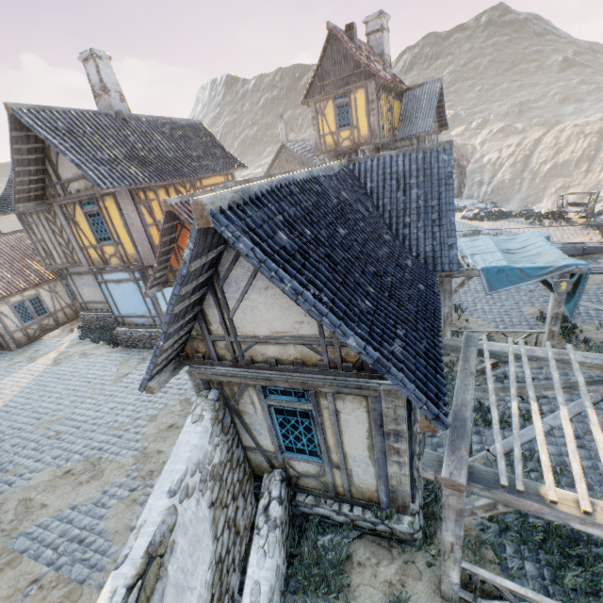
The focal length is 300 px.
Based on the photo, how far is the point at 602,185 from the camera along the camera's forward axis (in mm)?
45125

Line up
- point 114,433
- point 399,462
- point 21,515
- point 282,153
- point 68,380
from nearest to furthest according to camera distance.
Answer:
point 399,462 → point 21,515 → point 114,433 → point 68,380 → point 282,153

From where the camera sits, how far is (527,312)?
11.5m

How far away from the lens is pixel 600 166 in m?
47.3

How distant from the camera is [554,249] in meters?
8.65

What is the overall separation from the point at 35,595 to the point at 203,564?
14.5 feet

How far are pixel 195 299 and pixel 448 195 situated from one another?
738 centimetres

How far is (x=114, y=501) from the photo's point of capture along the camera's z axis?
7.41 m

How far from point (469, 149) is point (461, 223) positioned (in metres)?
55.6

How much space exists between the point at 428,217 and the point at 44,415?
14.8 m

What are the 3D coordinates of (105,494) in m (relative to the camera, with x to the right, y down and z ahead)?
(-4.98, 4.89, 7.65)

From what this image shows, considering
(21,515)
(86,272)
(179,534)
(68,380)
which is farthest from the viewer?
(86,272)

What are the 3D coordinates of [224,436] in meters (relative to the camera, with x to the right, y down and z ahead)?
(-1.43, 2.52, 5.61)

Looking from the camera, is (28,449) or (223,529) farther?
(28,449)

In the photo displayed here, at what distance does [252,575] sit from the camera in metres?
4.75

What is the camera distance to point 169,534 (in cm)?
381

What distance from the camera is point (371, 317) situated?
14.0ft

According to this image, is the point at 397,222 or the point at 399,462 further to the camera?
the point at 397,222

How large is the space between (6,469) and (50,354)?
8.37 metres

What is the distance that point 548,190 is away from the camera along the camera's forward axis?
49719mm

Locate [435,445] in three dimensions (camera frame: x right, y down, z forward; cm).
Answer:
(322, 345, 724)

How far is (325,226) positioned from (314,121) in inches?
655

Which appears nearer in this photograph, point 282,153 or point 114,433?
point 114,433
